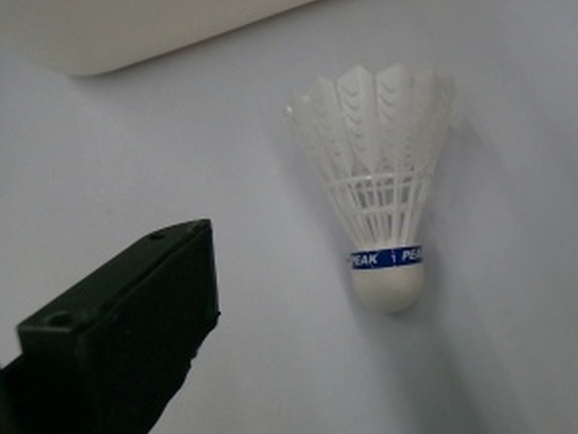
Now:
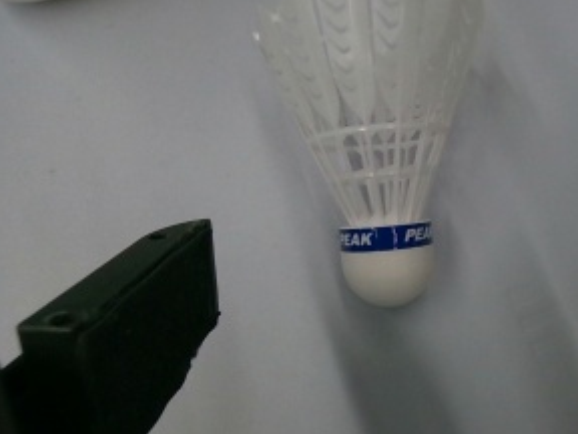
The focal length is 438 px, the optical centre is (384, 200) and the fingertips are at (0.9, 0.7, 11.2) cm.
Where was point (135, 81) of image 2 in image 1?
[178, 137]
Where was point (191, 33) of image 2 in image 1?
[225, 99]
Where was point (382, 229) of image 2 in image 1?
[384, 251]
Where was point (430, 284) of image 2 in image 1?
[422, 294]
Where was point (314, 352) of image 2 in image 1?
[328, 352]
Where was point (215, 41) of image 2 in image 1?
[245, 106]
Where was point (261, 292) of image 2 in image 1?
[285, 305]
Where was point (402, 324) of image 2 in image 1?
[400, 327]
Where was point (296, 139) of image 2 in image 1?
[310, 184]
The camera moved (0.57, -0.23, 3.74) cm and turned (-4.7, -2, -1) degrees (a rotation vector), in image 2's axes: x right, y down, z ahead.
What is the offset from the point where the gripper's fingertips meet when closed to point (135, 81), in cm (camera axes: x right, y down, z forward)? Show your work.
In image 1: (178, 137)
Lens distortion: small
Without the rotation = (178, 137) rotated by (4.7, 2, 1) degrees = (195, 98)
Parallax in x = 195 - 135 = 60 px
Pixels from centre = 195 - 384 = -189 px
Depth = (focal length · move right - pixels from centre · move ahead) / parallax = (438 · 0.57 - (-189) · 3.74) / 60 = (249.66 - (-706.86)) / 60 = 956.52 / 60 = 15.9 cm
Right of the camera = (x - centre x) · depth / focal length = (135 - 384) · 15.9 / 438 = -9.0 cm
Down from the camera = (y - centre y) · depth / focal length = (81 - 200) · 15.9 / 438 = -4.3 cm
Offset = (right, down, depth) - fingertips = (-9.0, -4.3, 15.9) - (0.9, 0.7, 11.2) = (-9.9, -5.0, 4.7) cm
Is that point where the fingertips would close? no
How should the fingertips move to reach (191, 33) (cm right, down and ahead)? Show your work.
In image 1: (225, 99)
Lens distortion: small
Without the rotation = (225, 99) rotated by (4.7, 2, 1) degrees = (241, 59)
Parallax in x = 241 - 191 = 50 px
Pixels from centre = 241 - 384 = -143 px
Depth = (focal length · move right - pixels from centre · move ahead) / parallax = (438 · 0.57 - (-143) · 3.74) / 50 = (249.66 - (-534.82)) / 50 = 784.48 / 50 = 15.7 cm
Right of the camera = (x - centre x) · depth / focal length = (191 - 384) · 15.7 / 438 = -6.9 cm
Down from the camera = (y - centre y) · depth / focal length = (33 - 200) · 15.7 / 438 = -6.0 cm
Offset = (right, down, depth) - fingertips = (-6.9, -6.0, 15.7) - (0.9, 0.7, 11.2) = (-7.8, -6.7, 4.5) cm
Is that point where the fingertips would close? no
